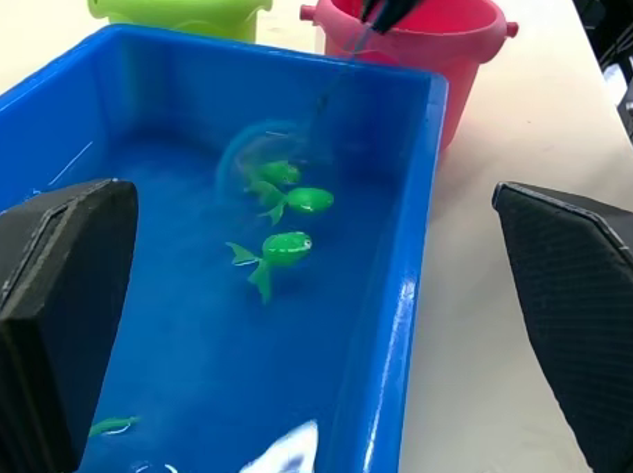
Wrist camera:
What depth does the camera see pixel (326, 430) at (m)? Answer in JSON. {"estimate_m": 0.197}
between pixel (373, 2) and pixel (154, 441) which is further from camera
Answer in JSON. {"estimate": "pixel (373, 2)"}
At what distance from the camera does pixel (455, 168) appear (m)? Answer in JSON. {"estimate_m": 0.357}
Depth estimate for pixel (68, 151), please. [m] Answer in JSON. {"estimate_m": 0.285}
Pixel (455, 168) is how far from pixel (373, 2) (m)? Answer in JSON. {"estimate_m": 0.126}
